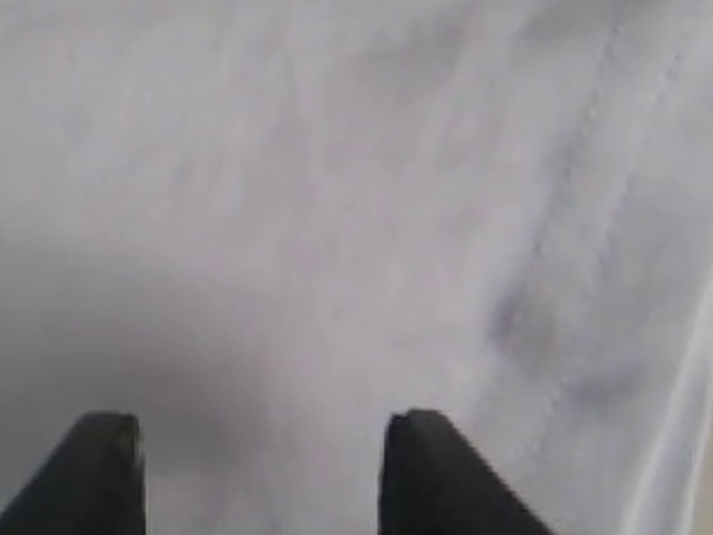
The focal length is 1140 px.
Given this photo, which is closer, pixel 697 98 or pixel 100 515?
pixel 100 515

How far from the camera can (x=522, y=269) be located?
0.519ft

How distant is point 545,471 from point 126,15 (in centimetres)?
8.6

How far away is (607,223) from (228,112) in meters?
0.054

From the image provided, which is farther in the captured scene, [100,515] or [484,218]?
[484,218]

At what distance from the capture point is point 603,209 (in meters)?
0.158

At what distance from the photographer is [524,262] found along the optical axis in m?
0.158

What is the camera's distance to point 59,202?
16.2 centimetres

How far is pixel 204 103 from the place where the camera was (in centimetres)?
16.1

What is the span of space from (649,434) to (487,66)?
53 mm

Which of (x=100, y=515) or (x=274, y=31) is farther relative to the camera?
(x=274, y=31)

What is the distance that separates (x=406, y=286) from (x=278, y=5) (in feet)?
0.144

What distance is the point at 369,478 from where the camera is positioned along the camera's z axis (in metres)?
0.159

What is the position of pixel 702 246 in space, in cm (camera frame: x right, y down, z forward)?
(4.5, -0.3, 15.6)

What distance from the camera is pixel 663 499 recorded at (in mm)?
155

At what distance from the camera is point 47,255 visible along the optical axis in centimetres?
16.2

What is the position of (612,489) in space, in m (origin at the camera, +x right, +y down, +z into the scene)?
(0.033, 0.029, 0.156)

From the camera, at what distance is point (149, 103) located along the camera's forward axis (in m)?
0.162

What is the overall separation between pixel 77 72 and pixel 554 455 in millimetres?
85

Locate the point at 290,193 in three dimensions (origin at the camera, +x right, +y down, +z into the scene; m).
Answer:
(-0.009, -0.010, 0.160)
